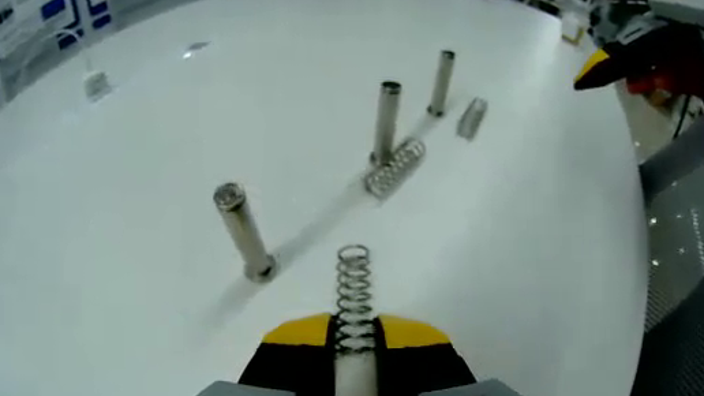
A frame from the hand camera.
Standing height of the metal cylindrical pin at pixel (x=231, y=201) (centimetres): 5.8
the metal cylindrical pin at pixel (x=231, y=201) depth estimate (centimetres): 9.4
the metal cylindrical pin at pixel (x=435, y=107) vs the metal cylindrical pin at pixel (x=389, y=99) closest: metal cylindrical pin at pixel (x=389, y=99)
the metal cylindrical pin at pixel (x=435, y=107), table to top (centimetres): 5.5
